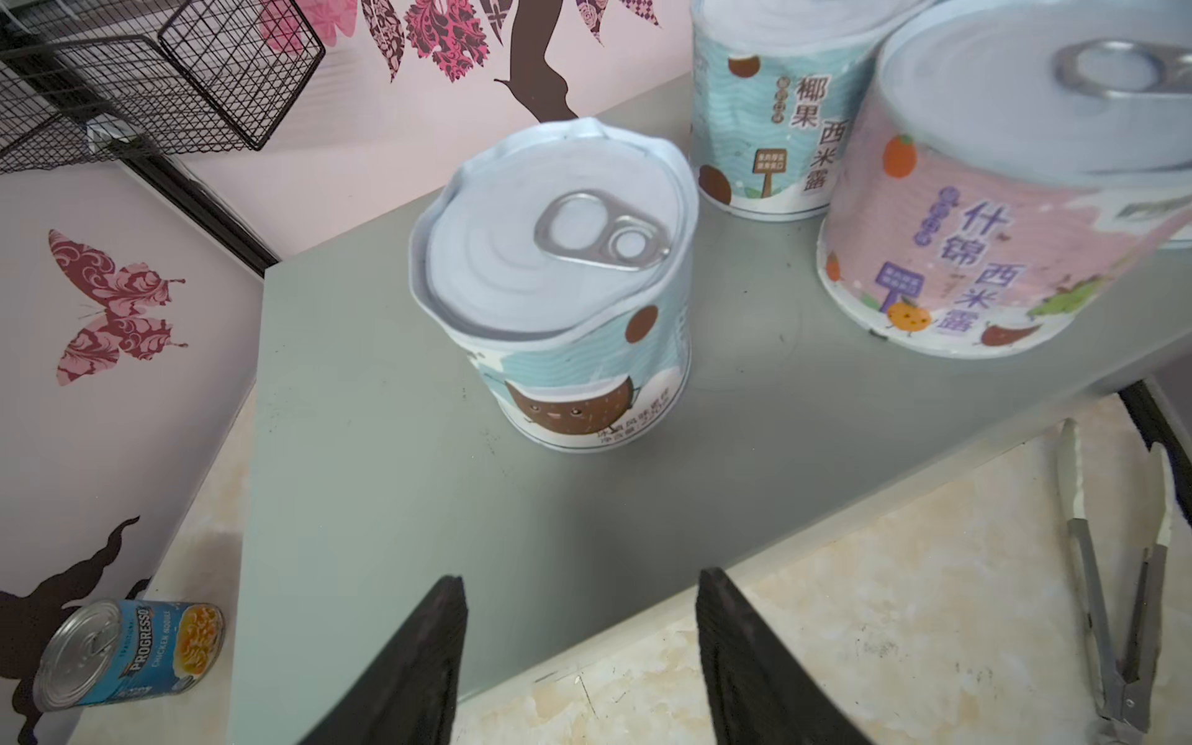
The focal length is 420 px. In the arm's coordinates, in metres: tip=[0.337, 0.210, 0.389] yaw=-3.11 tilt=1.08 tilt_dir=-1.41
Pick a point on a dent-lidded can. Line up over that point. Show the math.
Dent-lidded can: pixel (552, 236)
Where the gripper would land: (597, 602)
Offset right in the picture ≈ 0.004 m
Offset up in the picture ≈ 0.070 m
Picture right, in the arm's axes = (cos(yaw), sin(yaw)) = (cos(-3.11), sin(-3.11)) = (-1.000, -0.032)
Picture up, in the arm's axes = (-sin(yaw), cos(yaw)) = (0.032, -1.000)
Move = offset right · picture right + offset up · picture up = 0.004 · (-1.000, -0.032) + 0.070 · (0.032, -1.000) = (-0.002, -0.070) m
Target = tip + move = (0.337, 0.210) + (-0.002, -0.070) = (0.335, 0.140) m
Distance to move = √((-0.002)² + (-0.070)²) = 0.070 m
Lined up already (within 0.02 m)? 0.070 ≥ 0.02, so no
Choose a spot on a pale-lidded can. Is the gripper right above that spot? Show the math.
Pale-lidded can: pixel (784, 55)
Where the gripper would land: (597, 602)
Offset right in the picture ≈ 0.074 m
Offset up in the picture ≈ 0.128 m
Picture right, in the arm's axes = (cos(yaw), sin(yaw)) = (cos(-3.11), sin(-3.11)) = (-1.000, -0.032)
Picture up, in the arm's axes = (-sin(yaw), cos(yaw)) = (0.032, -1.000)
Move = offset right · picture right + offset up · picture up = 0.074 · (-1.000, -0.032) + 0.128 · (0.032, -1.000) = (-0.070, -0.130) m
Target = tip + move = (0.337, 0.210) + (-0.070, -0.130) = (0.267, 0.080) m
Distance to move = √((-0.070)² + (-0.130)²) = 0.148 m
Lined up (within 0.02 m)? 0.148 ≥ 0.02, so no
